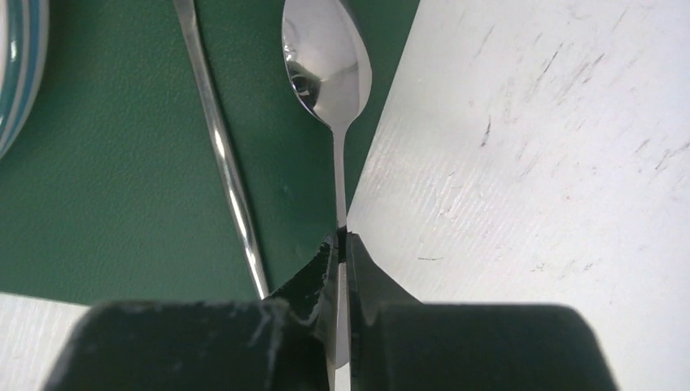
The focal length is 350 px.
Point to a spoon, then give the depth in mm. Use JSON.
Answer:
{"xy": [325, 65], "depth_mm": 131}

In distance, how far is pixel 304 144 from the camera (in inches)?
6.07

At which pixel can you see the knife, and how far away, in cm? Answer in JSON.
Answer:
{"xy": [220, 147], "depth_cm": 14.8}

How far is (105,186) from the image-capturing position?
0.150m

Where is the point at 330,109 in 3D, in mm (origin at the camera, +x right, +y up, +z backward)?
(-4, 34, -138)

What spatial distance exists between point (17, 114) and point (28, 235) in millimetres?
67

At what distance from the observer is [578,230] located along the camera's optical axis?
0.187 m

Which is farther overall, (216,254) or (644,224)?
(644,224)

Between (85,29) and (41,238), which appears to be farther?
(41,238)

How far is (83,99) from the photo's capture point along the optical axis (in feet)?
0.450

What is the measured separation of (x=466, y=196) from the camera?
6.78 inches

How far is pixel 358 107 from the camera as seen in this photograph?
0.458 feet

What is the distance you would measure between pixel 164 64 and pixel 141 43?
0.034 ft

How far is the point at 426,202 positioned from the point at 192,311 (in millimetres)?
149

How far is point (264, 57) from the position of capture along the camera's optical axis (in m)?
0.140

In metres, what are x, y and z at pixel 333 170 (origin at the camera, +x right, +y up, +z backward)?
(-0.004, 0.011, -0.160)

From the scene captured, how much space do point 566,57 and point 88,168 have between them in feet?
0.702

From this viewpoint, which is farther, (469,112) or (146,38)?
(469,112)

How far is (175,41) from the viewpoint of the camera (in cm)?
13.4
